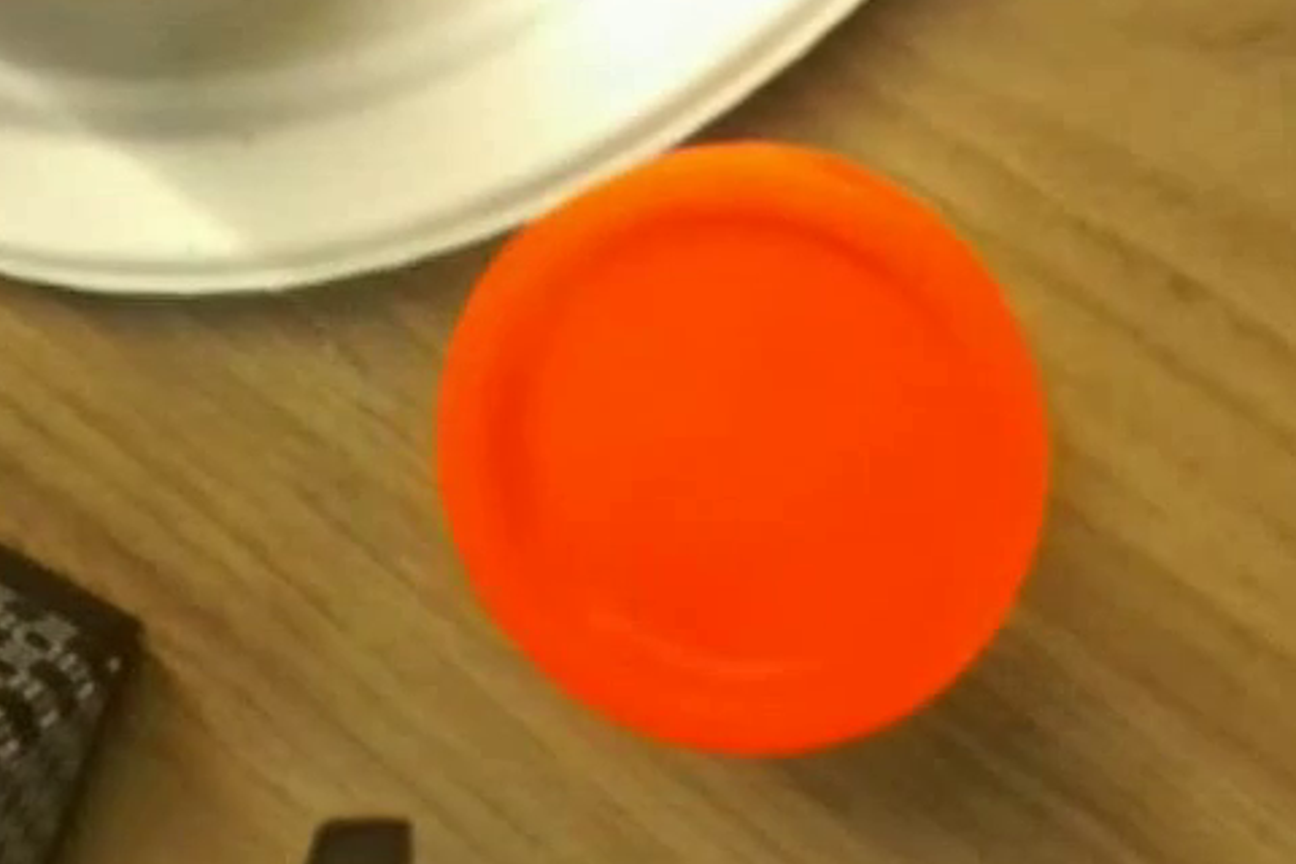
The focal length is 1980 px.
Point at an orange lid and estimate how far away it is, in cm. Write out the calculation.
Location: (741, 414)
Opposite edges: (619, 182), (872, 731)
Span in the image = sqrt((872 - 619)^2 + (731 - 182)^2) = 604 px
Physical span ≈ 5.1 cm
Depth = focal length * physical span / span in the image = 1980 * 5.1 / 604 = 16.7 cm
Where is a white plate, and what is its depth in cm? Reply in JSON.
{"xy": [82, 130], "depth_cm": 21.1}
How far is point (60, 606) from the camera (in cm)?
23.9
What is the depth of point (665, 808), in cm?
23.8
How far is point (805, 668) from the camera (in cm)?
17.1
